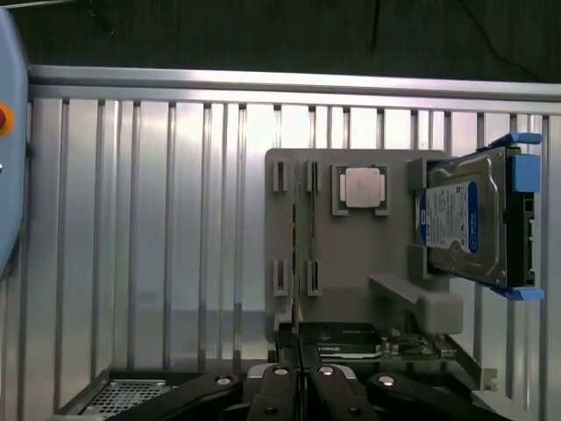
* **range to the processor chip at 361,188:** 37.4 cm
* **distance the tray at 351,254 to the silver-and-blue hard drive at 465,220:** 13.0 cm
* **viewer distance to point 436,161:** 35.2 cm
* **closest between the silver-and-blue hard drive at 465,220 and the tray at 351,254:** the silver-and-blue hard drive
* **nearer the camera, point 521,45 or point 102,346:** point 102,346
